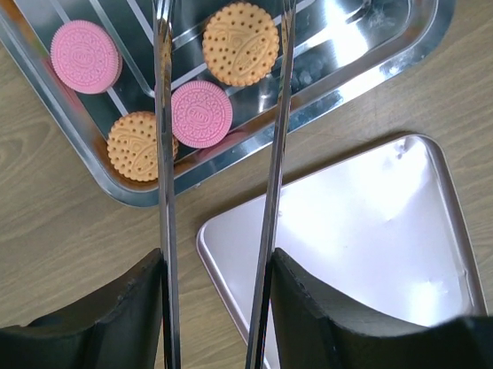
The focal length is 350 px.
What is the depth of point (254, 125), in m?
0.24
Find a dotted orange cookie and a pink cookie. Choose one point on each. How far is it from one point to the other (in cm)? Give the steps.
Dotted orange cookie: at (240, 43), depth ≈ 21.6 cm
Pink cookie: at (201, 106), depth ≈ 23.4 cm
Difference across the image ≈ 4.2 cm
Depth difference = 23.4 − 21.6 = 1.8 cm
Straight-line distance = √(difference across the image² + depth difference²) = √(4.2² + 1.8²) = 4.6 cm
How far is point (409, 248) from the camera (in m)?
0.27
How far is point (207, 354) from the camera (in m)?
0.32
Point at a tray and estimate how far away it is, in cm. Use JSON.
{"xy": [372, 223], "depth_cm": 26.2}
